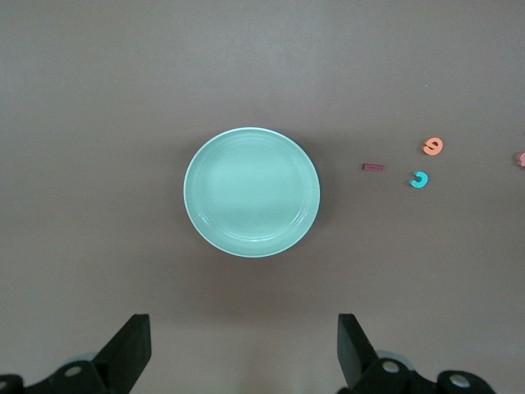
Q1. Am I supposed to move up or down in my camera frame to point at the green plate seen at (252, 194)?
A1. Up, as the camera sees it.

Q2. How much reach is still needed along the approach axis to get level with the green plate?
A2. Roughly 0.322 meters ahead of the tips.

